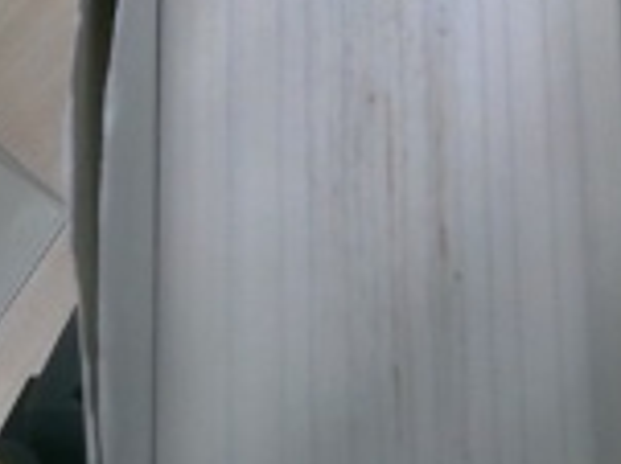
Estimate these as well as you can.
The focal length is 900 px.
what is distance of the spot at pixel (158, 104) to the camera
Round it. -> About 3in.
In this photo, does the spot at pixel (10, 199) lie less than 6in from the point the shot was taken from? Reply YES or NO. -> NO.
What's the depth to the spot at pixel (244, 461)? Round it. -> About 3in.
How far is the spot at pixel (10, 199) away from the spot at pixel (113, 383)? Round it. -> About 10in.
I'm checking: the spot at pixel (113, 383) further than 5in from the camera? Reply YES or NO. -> NO.
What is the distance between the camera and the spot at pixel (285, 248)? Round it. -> About 3in.
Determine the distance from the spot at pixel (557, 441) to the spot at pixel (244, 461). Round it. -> About 1in.
